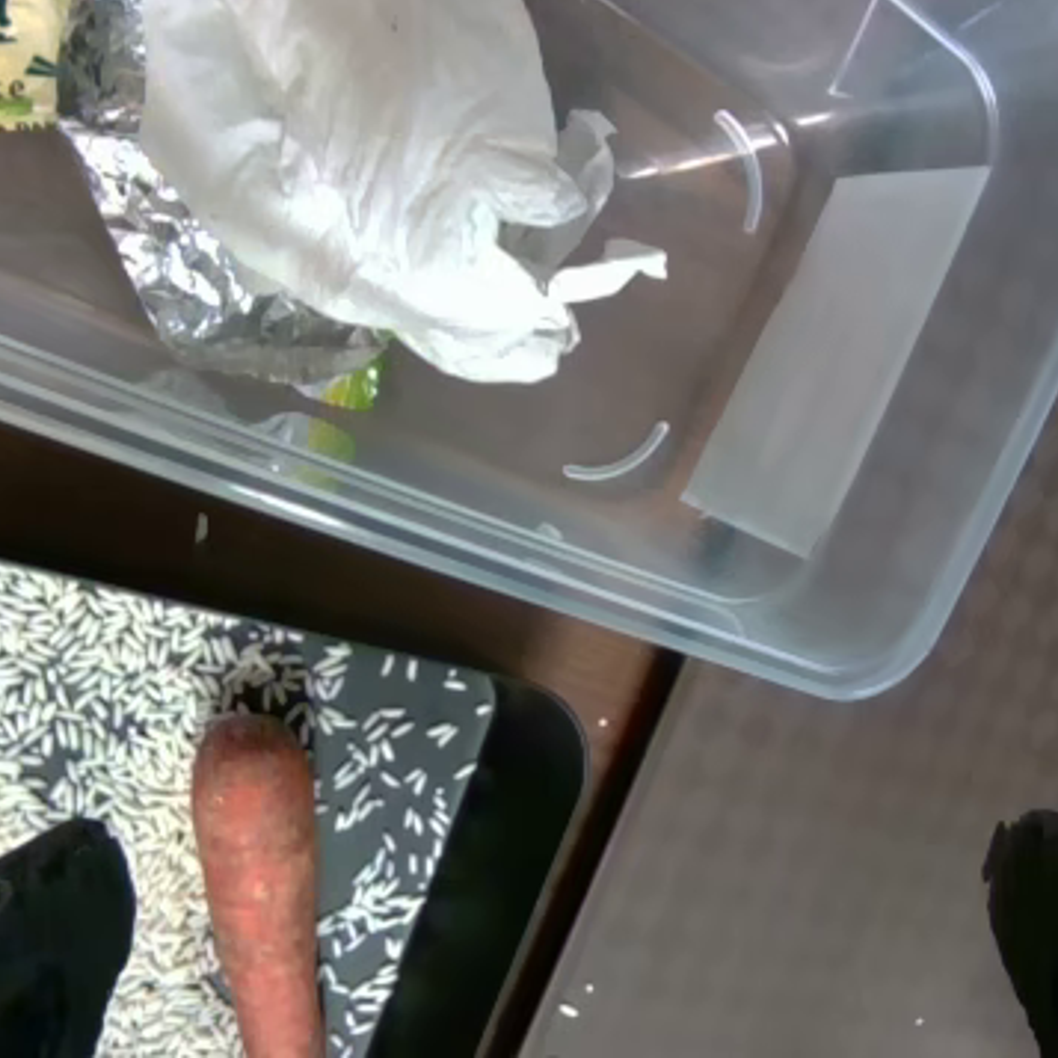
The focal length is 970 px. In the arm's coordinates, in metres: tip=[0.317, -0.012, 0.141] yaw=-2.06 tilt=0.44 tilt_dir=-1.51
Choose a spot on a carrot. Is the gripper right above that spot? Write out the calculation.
Carrot: pixel (253, 780)
Spot straight below the gripper: (317, 530)
Gap right in the picture ~ -0.021 m
Gap up in the picture ~ -0.048 m
Picture right, in the arm's axes = (cos(yaw), sin(yaw)) = (cos(-2.06), sin(-2.06)) = (-0.470, -0.883)
Picture up, in the arm's axes = (-sin(yaw), cos(yaw)) = (0.883, -0.470)
Move = gap right * picture right + gap up * picture up = -0.021 * (-0.470, -0.883) + (-0.048) * (0.883, -0.470) = (-0.033, 0.041) m
Goal = tip + move = (0.317, -0.012) + (-0.033, 0.041) = (0.284, 0.029) m
Distance to move = sqrt((-0.033)**2 + 0.041**2) = 0.053 m
Lined up (within 0.02 m)? 0.053 >= 0.02, so no
